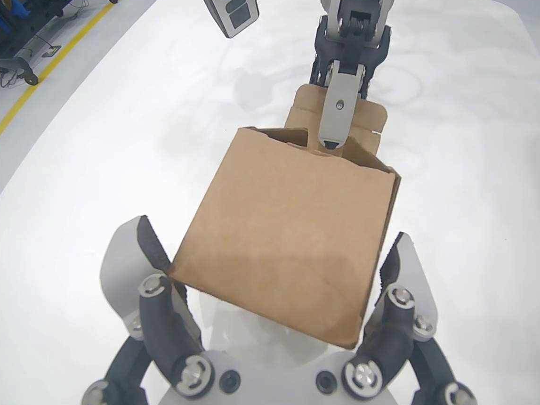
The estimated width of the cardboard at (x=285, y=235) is 84 millimetres.
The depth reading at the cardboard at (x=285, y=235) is 98 millimetres.
